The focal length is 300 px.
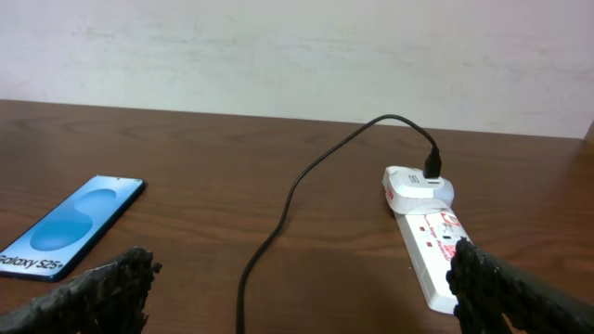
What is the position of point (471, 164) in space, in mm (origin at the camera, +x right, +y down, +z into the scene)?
(292, -2, 492)

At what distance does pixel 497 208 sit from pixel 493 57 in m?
0.30

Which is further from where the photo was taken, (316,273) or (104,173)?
(104,173)

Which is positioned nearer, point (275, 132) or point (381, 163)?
point (381, 163)

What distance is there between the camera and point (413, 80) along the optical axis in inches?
22.38

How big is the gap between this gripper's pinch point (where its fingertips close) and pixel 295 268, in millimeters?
217

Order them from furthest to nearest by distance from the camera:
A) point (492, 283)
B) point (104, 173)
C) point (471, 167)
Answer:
point (471, 167), point (104, 173), point (492, 283)

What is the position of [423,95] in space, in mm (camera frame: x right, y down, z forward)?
(251, -137, 582)

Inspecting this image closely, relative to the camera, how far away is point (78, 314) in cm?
6.4

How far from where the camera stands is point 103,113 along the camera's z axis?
60.5cm

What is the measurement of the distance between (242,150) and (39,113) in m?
0.44

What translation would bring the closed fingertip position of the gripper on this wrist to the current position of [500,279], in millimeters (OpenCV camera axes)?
(50, -7, -23)

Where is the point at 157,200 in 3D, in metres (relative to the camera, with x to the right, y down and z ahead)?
(-0.173, 0.045, 0.381)

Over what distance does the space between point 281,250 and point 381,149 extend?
0.29 metres

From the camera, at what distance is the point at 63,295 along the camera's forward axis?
2.50 inches

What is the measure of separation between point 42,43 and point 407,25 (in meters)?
0.68

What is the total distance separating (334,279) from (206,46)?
0.47 m

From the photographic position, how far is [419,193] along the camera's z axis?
33.0cm

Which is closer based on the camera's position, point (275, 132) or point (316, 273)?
point (316, 273)

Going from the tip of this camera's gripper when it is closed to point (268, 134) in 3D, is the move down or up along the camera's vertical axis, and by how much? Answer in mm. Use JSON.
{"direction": "up", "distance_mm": 91}

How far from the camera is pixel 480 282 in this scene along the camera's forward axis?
0.08m

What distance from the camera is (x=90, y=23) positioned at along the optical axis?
1.791 ft

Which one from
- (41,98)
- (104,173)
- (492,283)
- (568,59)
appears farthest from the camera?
(41,98)

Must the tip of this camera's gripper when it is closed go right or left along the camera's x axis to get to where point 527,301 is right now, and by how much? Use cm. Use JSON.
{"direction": "right", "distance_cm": 5.0}

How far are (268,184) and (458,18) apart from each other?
0.43 meters

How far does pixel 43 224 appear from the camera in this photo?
32.4 cm

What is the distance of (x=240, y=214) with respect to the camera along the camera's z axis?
0.36 metres
